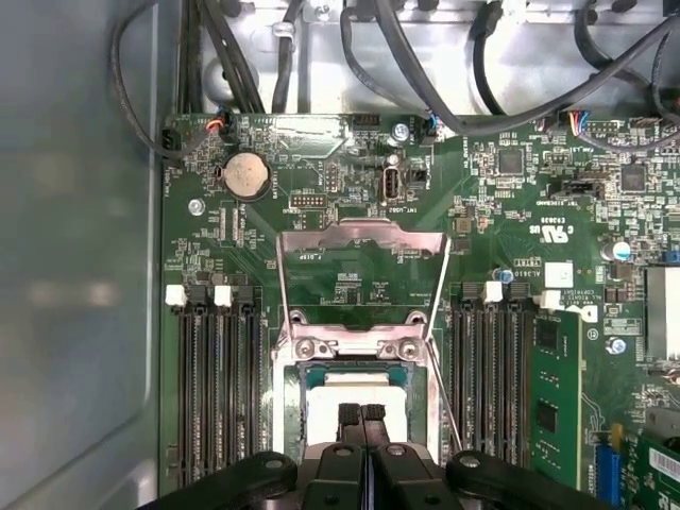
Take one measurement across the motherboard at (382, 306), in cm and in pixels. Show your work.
Actual span ~ 22.0 cm
Edges: (163, 300), (672, 315)
Apparent span = sqrt((672 - 163)**2 + (315 - 300)**2) = 509 px
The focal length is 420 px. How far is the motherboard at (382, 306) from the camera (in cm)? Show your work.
Distance = focal length * actual span / apparent span = 420 * 22.0 / 509 = 18.2 cm
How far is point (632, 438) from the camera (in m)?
0.175
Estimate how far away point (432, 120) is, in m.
0.175
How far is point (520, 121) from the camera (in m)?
0.188
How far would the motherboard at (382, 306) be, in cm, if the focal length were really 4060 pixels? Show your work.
Distance = focal length * actual span / apparent span = 4060 * 22.0 / 509 = 175.5 cm
